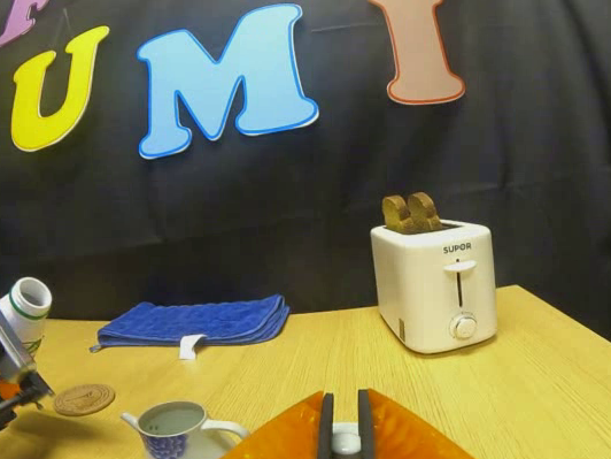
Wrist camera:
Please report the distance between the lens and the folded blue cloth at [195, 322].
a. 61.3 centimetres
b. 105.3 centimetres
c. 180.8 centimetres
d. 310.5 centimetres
a. 61.3 centimetres
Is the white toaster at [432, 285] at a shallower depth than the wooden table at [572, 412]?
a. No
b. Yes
a. No
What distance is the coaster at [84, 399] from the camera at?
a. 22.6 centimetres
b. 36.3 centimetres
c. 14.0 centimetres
b. 36.3 centimetres
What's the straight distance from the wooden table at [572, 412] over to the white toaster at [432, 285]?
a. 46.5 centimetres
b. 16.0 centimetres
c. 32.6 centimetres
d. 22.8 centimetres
d. 22.8 centimetres
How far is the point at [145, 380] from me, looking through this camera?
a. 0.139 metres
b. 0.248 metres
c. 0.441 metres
c. 0.441 metres
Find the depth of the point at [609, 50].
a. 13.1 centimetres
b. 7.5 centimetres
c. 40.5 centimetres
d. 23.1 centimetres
c. 40.5 centimetres
